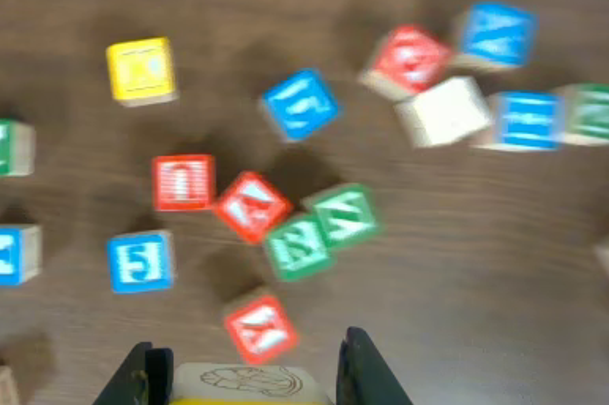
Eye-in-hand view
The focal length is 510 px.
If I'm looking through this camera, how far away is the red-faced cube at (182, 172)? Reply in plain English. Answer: Around 27.8 cm.
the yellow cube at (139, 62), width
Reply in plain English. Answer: 3.3 cm or so.
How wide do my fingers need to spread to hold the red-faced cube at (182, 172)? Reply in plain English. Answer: Just about 3.2 cm.
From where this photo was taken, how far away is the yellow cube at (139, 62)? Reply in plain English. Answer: Estimated at 27.6 cm.
